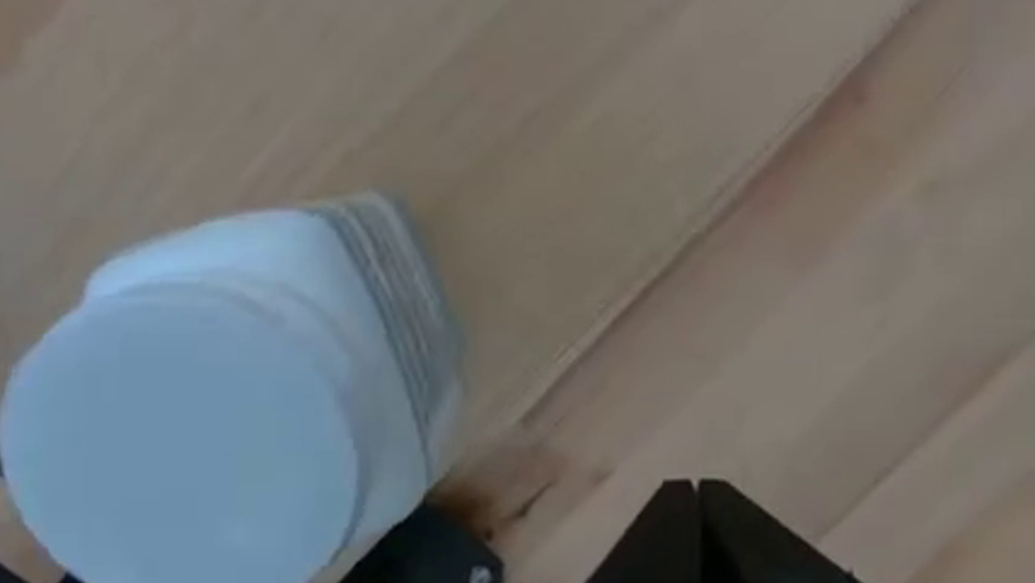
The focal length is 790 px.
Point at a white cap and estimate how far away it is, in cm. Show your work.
Location: (180, 446)
Edges: (55, 327), (308, 580)
Span in the image = √((308 - 55)² + (580 - 327)²) = 358 px
Physical span ≈ 3.9 cm
Distance from the camera = focal length × physical span / span in the image = 790 × 3.9 / 358 = 8.6 cm
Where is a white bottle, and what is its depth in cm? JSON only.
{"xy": [228, 405], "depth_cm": 8.6}
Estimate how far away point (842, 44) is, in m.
0.157
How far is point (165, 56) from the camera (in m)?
0.149
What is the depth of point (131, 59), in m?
0.148
